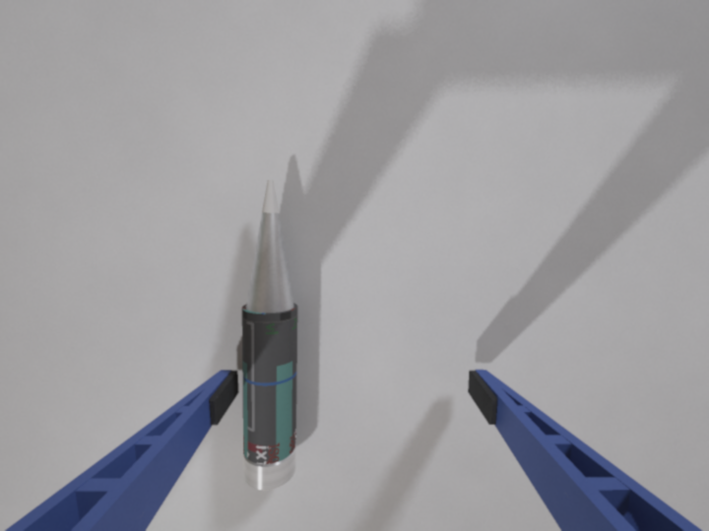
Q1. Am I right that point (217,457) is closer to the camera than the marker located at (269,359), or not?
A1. No.

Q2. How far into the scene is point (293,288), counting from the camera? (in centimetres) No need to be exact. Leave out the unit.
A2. 12

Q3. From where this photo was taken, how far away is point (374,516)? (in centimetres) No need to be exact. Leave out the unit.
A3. 14

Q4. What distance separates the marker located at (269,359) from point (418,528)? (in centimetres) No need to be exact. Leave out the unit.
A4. 10

